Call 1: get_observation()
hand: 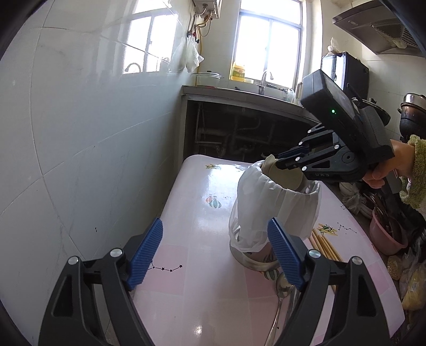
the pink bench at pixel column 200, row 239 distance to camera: 30 cm
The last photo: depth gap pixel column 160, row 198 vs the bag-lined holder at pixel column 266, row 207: 85 cm
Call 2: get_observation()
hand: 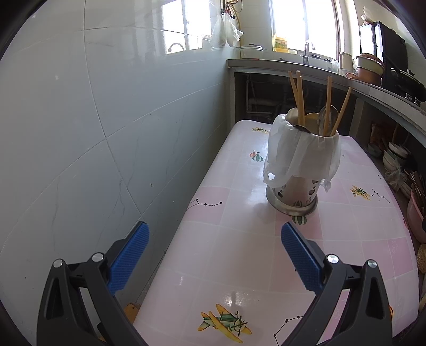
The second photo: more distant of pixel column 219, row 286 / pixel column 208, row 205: pixel column 208, row 205
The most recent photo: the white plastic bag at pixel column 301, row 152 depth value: 20 cm
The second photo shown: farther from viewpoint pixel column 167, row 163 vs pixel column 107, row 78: pixel column 167, row 163
